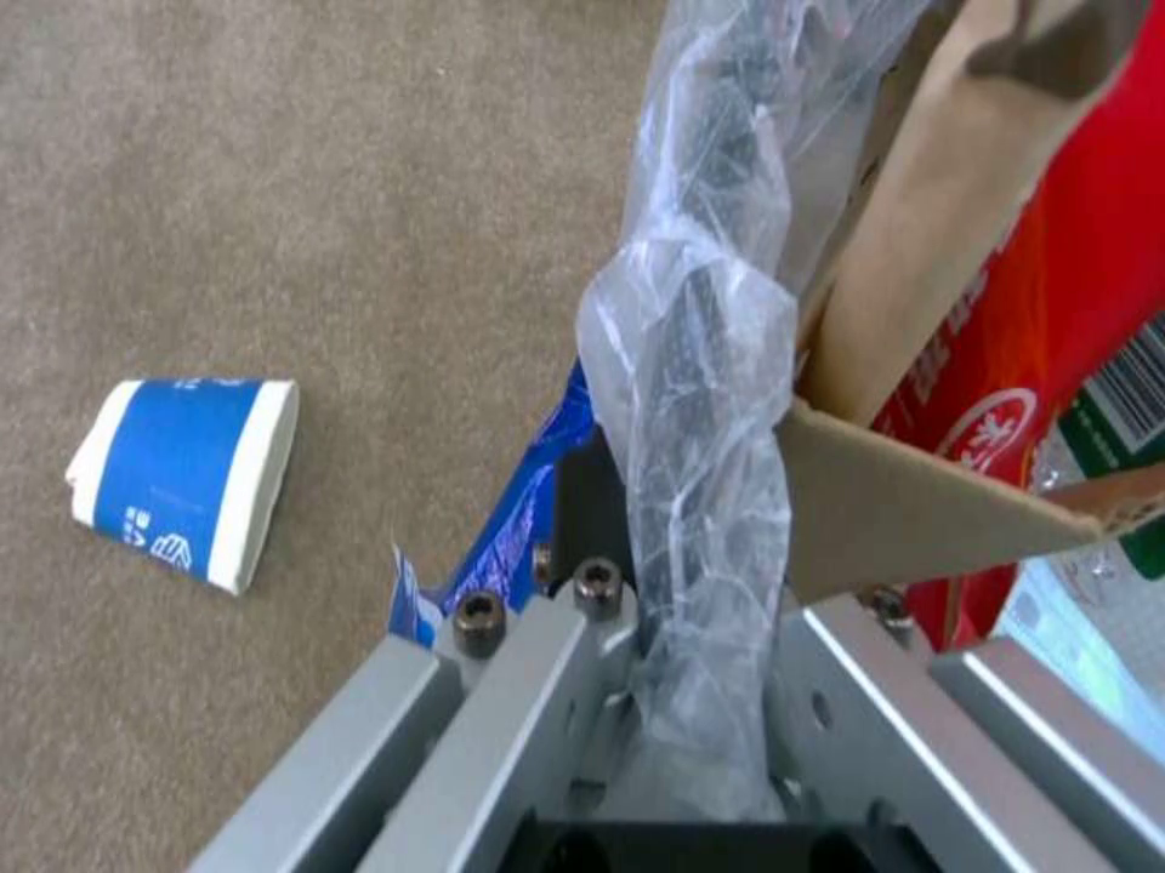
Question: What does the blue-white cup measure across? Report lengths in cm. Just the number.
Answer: 12.3

